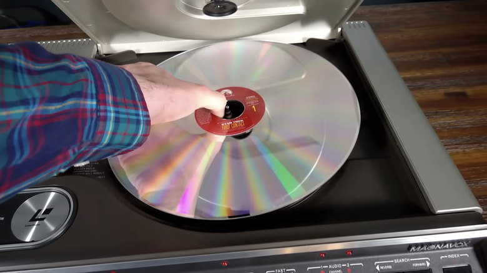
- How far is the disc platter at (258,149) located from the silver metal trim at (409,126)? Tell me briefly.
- Estimated: 17.6 cm.
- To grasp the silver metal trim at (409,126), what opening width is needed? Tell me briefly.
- Maybe 4.1 cm.
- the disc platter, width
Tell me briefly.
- 28.7 cm wide.
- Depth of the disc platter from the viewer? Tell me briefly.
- I'd say 58.3 cm.
